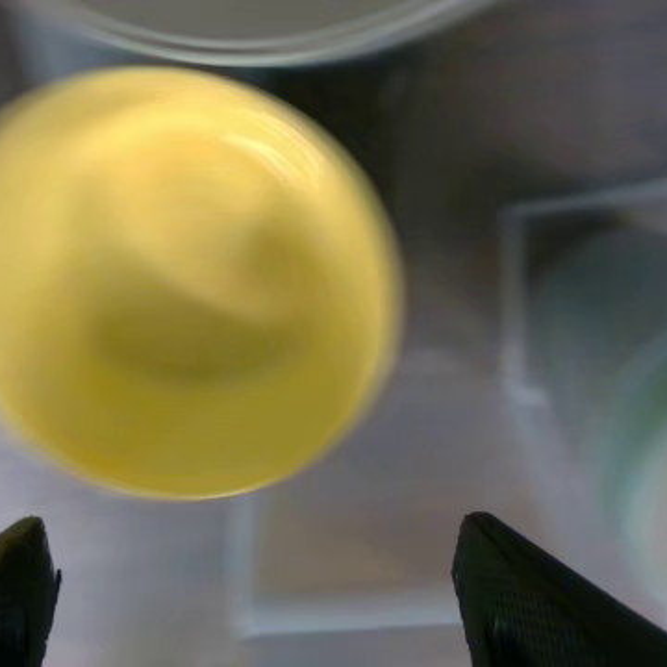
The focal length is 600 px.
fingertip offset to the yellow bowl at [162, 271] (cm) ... left 3.0, then up 0.7, then forward 10.9
